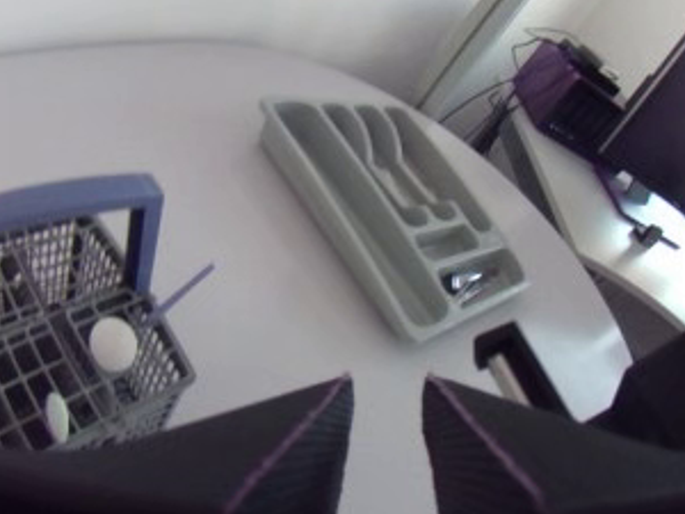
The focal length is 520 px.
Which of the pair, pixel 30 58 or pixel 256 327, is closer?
pixel 256 327

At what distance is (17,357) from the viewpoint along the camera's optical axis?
0.238 meters

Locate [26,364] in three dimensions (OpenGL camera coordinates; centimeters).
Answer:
(-17.3, -5.7, -23.9)

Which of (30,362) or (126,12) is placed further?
(126,12)

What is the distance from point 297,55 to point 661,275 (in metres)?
1.003

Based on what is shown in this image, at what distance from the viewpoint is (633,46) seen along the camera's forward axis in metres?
1.774

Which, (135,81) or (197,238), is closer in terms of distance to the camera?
(197,238)

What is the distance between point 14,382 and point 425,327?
409mm

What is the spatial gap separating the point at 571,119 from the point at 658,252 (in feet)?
1.439

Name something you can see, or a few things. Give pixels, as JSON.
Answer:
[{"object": "grey drawer tray", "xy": [398, 204]}]

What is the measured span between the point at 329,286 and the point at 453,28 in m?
0.995

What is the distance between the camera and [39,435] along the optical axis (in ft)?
0.720

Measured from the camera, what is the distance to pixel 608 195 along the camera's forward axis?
1.285 metres

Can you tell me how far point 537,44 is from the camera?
140.6 cm

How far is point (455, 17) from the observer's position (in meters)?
1.220

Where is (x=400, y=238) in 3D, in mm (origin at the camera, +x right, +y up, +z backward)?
(69, 22, -613)

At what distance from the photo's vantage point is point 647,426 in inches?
4.68

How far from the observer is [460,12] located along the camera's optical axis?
121.7 cm
